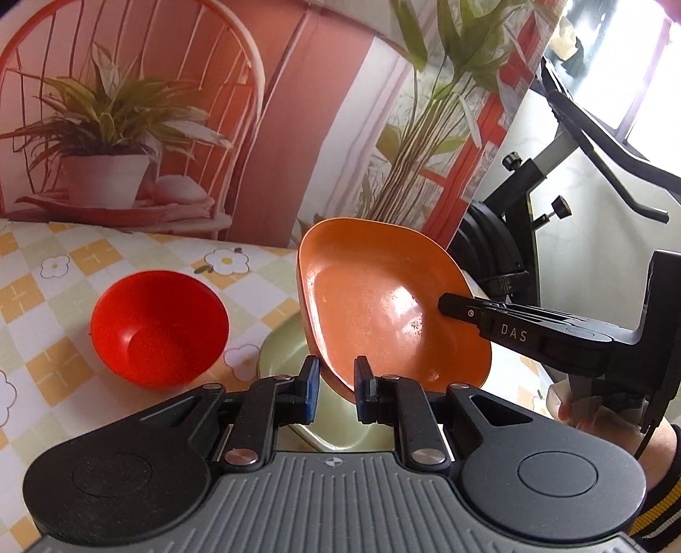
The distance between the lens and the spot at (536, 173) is 0.630 metres.
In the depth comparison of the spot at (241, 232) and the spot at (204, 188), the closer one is the spot at (204, 188).
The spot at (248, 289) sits 0.364 metres from the camera.
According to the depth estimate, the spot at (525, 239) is 0.683 metres from the camera.
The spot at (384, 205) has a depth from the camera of 0.615 metres.
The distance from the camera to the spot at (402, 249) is 0.254 metres.
